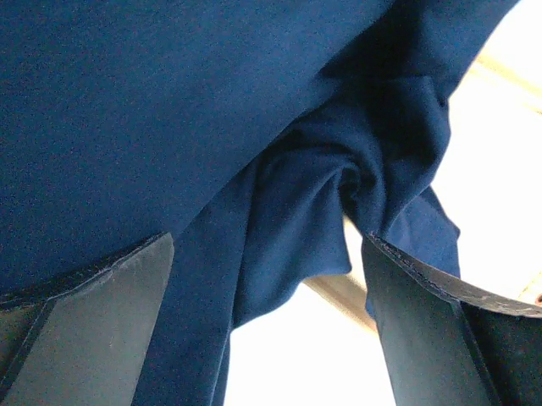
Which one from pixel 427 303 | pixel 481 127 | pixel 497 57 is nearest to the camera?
pixel 427 303

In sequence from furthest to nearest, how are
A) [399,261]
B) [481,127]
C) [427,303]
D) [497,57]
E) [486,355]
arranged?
[481,127], [497,57], [399,261], [427,303], [486,355]

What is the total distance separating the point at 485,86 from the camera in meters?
0.254

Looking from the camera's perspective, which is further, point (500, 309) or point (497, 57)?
point (497, 57)

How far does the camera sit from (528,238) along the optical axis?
0.246 meters

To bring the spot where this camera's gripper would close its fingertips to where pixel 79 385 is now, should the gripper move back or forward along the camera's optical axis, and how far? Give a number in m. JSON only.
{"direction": "back", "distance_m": 0.067}

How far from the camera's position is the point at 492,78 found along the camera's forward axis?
24.7cm

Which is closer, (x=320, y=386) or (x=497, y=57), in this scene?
(x=497, y=57)

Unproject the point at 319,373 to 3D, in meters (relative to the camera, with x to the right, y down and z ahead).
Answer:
(0.036, 0.147, 0.282)

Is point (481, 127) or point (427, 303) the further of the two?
point (481, 127)

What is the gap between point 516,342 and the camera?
0.053 m

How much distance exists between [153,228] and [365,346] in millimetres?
202

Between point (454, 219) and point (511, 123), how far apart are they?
0.276 ft

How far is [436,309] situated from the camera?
3.15 inches

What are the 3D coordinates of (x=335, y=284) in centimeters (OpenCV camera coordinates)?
(4.5, 6.4, 25.6)

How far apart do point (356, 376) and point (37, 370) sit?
261mm

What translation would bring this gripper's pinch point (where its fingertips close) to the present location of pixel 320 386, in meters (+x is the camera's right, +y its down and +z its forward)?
(0.042, 0.139, 0.133)

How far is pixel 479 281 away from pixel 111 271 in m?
0.259

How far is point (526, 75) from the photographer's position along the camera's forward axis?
228 millimetres

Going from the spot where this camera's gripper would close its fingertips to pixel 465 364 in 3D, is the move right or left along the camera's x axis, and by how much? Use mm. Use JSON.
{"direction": "right", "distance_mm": 44}

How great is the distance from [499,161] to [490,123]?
0.101ft

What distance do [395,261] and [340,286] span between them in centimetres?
15.5

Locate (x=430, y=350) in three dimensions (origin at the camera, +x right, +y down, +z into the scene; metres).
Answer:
(0.039, 0.038, 0.083)

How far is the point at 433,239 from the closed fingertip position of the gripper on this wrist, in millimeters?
145

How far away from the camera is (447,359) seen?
0.075 meters

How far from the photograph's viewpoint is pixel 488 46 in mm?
228

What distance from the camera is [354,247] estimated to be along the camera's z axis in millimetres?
266
